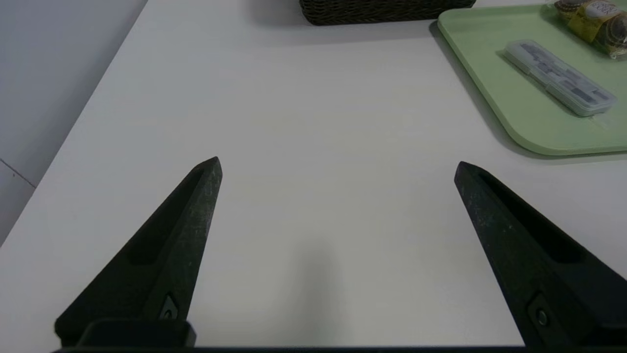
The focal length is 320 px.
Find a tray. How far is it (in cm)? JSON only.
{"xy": [518, 113], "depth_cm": 30.6}
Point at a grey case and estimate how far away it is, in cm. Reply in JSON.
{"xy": [558, 77], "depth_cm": 32.0}
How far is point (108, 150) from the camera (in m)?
0.29
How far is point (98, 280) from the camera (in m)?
0.07
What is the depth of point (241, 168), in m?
0.28
